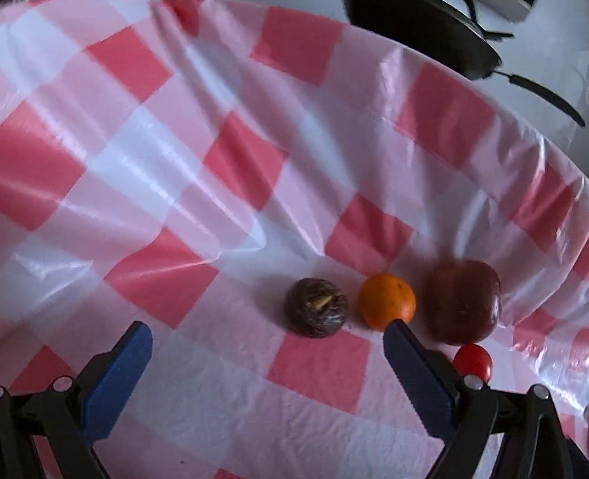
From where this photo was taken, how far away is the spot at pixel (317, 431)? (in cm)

12.2 cm

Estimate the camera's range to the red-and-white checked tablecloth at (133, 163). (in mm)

137 mm

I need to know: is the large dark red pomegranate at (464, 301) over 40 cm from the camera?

no

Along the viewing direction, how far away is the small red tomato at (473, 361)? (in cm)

15.5 cm

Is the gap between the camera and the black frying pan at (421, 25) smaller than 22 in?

yes

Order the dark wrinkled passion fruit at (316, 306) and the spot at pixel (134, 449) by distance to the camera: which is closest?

the spot at pixel (134, 449)

